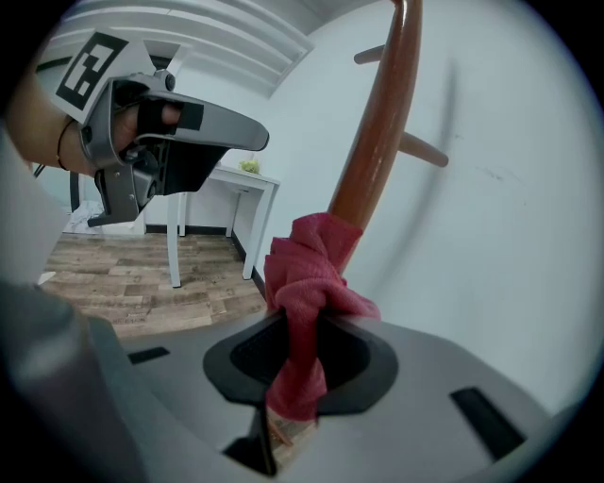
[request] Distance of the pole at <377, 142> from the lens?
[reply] ~7.8 centimetres
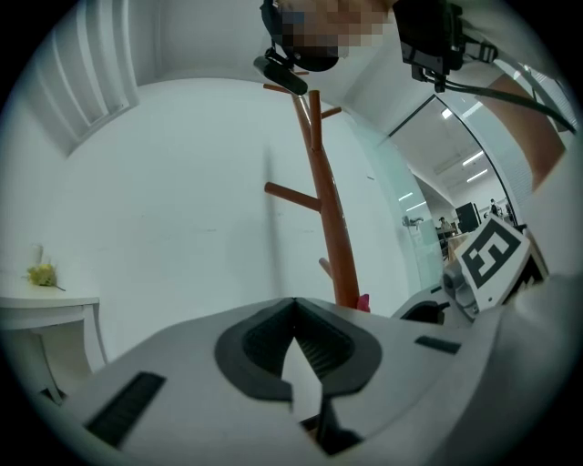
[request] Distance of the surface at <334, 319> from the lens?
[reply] ~7.8 centimetres
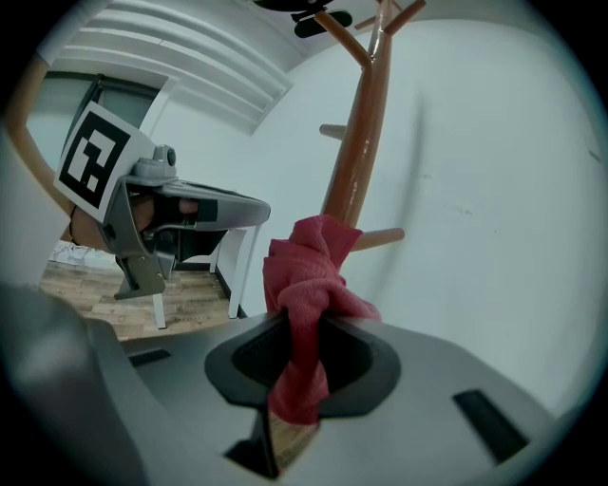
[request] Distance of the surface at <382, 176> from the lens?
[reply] ~34.0 centimetres
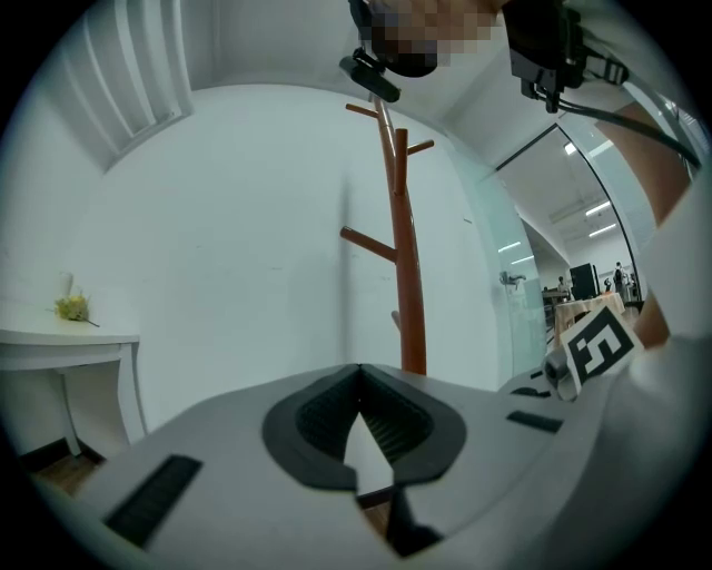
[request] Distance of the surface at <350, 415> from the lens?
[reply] ~9.3 centimetres
